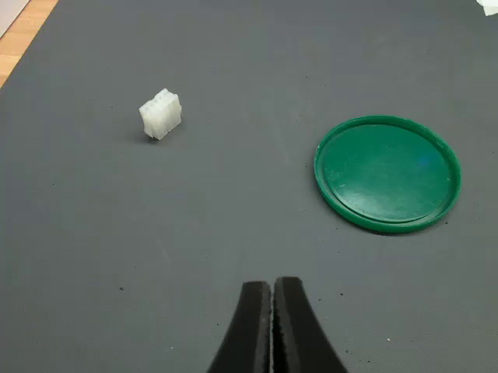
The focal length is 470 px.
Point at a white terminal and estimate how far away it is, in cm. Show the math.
Location: (161, 113)
Edges: (144, 128), (179, 101)
Size in pixels = sqrt((179 - 144)^2 + (128 - 101)^2) = 44 px
True size ≈ 3.0 cm
Depth = focal length * true size / size in pixels = 470 * 3.0 / 44 = 32.0 cm
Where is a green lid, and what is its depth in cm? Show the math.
Location: (387, 172)
Edges: (314, 174), (461, 174)
Size in pixels = 461 - 314 = 147 px
True size ≈ 8.6 cm
Depth = focal length * true size / size in pixels = 470 * 8.6 / 147 = 27.5 cm
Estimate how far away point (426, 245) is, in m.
0.264
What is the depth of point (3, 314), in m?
0.255
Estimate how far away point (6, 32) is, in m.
0.413
